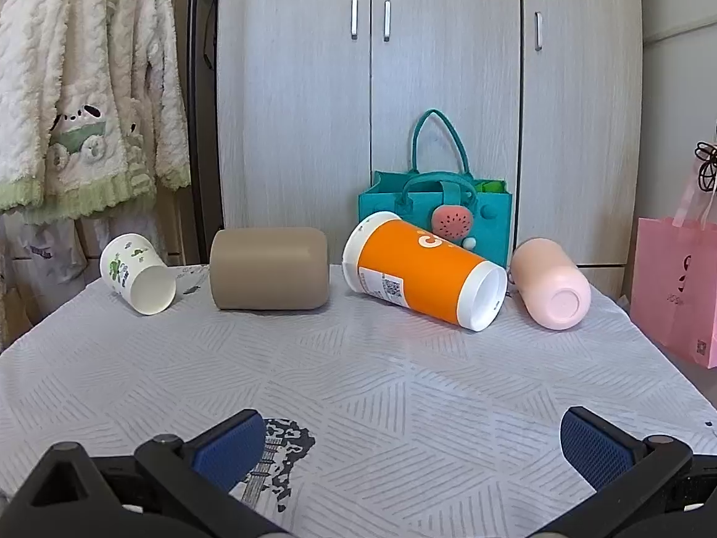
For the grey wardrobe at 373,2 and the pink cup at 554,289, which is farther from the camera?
The grey wardrobe, it's more distant.

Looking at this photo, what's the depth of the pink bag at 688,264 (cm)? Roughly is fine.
Estimated at 83cm.

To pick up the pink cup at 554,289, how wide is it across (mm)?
Close to 57mm.

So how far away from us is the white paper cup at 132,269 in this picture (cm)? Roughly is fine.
Its depth is about 38cm.

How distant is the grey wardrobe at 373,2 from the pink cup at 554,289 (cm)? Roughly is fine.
Looks like 86cm.

